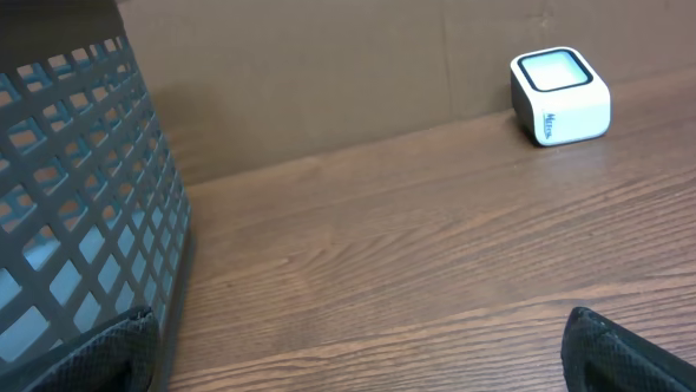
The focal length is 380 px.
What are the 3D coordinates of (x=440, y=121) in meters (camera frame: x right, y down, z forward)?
(0.150, -0.121, 0.613)

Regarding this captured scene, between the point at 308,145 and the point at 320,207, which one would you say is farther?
the point at 308,145

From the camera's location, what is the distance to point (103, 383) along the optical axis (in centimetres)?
7.4

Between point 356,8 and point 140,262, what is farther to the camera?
point 356,8

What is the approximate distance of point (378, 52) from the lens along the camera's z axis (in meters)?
0.562

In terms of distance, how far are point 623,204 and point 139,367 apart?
1.335ft

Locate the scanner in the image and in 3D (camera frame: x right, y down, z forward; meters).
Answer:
[559, 97], at (0.254, -0.118, 0.450)

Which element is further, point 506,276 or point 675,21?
point 675,21

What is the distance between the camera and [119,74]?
0.341 meters

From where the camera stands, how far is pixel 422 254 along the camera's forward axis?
0.364 metres

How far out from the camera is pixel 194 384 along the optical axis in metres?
0.303

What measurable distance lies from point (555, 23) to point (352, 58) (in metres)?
0.301

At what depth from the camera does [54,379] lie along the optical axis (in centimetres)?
6.4

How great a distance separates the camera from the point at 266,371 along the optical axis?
11.67 inches

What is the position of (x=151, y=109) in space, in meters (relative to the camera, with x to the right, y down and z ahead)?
(-0.209, -0.092, 0.410)

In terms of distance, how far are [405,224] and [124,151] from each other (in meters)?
0.271

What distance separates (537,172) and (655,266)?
16.6cm

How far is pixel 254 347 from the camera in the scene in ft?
1.044
